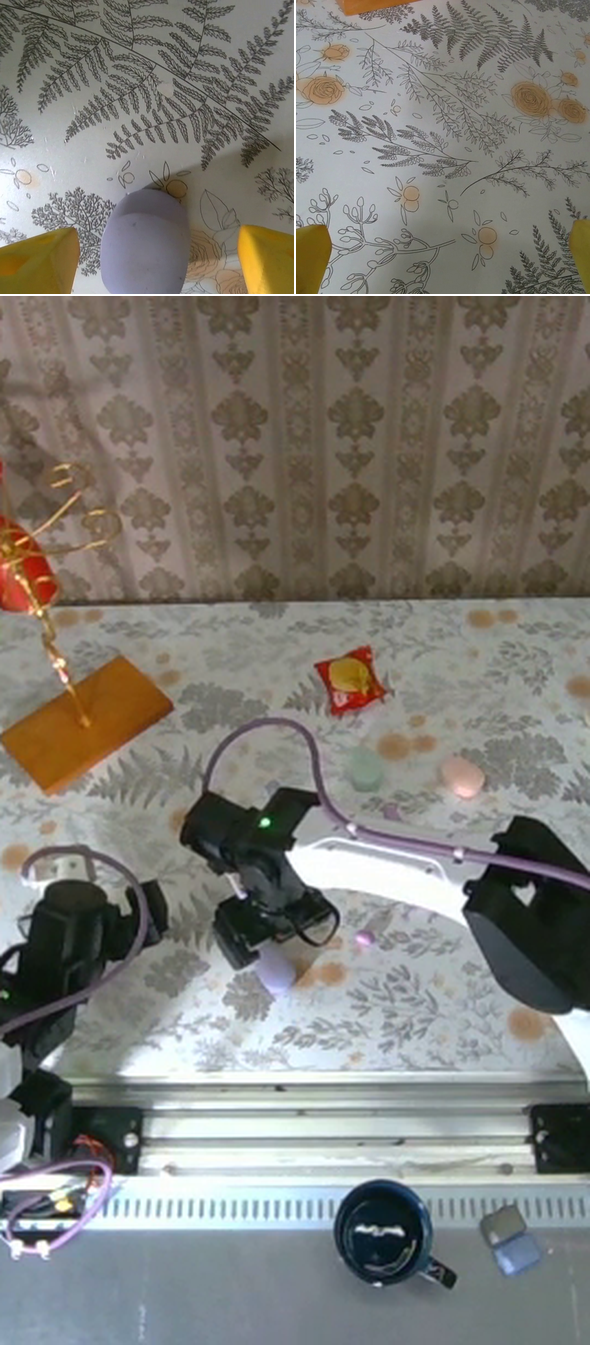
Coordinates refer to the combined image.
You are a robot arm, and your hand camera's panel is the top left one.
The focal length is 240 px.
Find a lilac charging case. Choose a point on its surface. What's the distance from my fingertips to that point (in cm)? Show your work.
Where the fingertips would meet: at (158, 238), depth ~ 9.3 cm
Lilac charging case: at (144, 245), depth ~ 10.2 cm
Forward = object depth - fingertip depth = 10.2 - 9.3 = 0.9 cm
Right of the fingertips ~ -0.6 cm
Down from the fingertips ~ 0.7 cm
Straight-line distance = sqrt(forward**2 + right**2 + down**2) = sqrt(0.9**2 + (-0.6)**2 + 0.7**2) = 1.3 cm
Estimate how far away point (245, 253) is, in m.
0.09
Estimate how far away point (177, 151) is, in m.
0.11
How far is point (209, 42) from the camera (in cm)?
9.3
